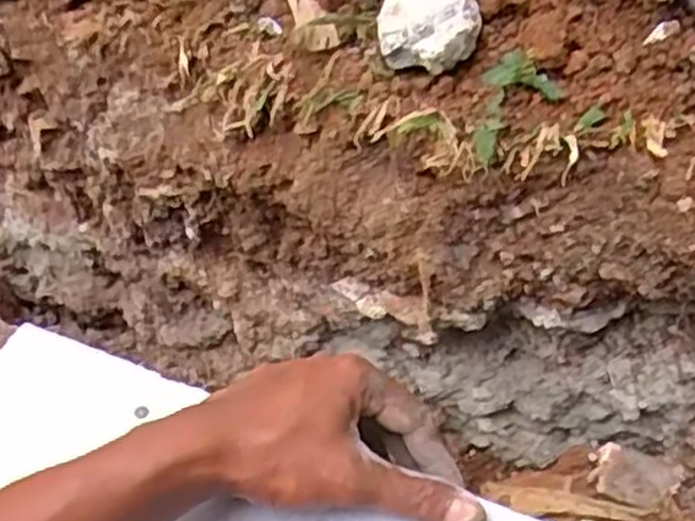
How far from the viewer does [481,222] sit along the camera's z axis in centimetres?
66.4

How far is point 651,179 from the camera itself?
58.5 cm

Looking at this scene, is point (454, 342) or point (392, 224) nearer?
point (392, 224)

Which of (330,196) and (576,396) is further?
(576,396)

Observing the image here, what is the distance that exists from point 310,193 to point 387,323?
0.158 m

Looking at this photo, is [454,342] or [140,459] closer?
[140,459]

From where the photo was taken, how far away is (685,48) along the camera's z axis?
573 mm

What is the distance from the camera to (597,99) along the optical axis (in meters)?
0.582

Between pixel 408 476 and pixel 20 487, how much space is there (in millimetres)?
175

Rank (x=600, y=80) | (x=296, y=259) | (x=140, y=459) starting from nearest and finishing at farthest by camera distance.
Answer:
(x=140, y=459) < (x=600, y=80) < (x=296, y=259)

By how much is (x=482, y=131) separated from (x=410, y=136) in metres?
0.057

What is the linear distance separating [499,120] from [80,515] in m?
0.389

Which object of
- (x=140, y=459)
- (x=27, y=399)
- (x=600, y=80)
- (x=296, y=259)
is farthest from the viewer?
(x=296, y=259)

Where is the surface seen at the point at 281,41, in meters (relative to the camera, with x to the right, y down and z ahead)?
(-0.051, -0.172, 0.684)

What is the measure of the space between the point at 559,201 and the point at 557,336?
19.7cm

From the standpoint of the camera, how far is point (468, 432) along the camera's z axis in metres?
0.878

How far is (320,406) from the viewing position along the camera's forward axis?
1.370ft

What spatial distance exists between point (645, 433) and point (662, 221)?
27.9cm

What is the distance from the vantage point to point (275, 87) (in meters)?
0.679

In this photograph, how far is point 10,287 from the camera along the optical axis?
1028mm

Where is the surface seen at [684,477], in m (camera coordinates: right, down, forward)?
(0.326, 0.210, 0.808)

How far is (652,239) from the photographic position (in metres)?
0.618

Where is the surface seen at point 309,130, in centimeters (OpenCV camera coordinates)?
(-2.9, -10.2, 68.0)
